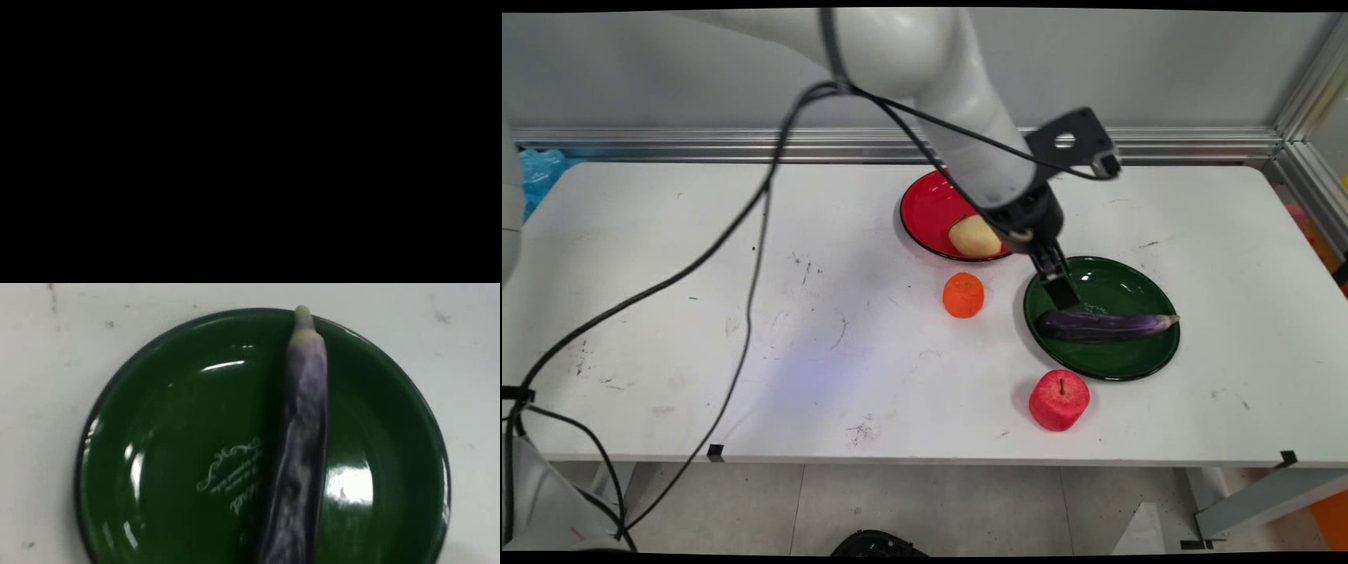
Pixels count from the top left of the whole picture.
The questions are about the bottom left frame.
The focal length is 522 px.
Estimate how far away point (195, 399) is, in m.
0.364
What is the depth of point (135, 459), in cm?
35.1
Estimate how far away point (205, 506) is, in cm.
34.4
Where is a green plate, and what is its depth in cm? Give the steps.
Location: (162, 476)
Endpoints: (88, 418), (443, 539)
Apparent size = √((443 − 88)² + (539 − 418)²) = 375 px
Actual size ≈ 23.3 cm
Depth = focal length × actual size ÷ apparent size = 522 × 23.3 ÷ 375 = 32.4 cm
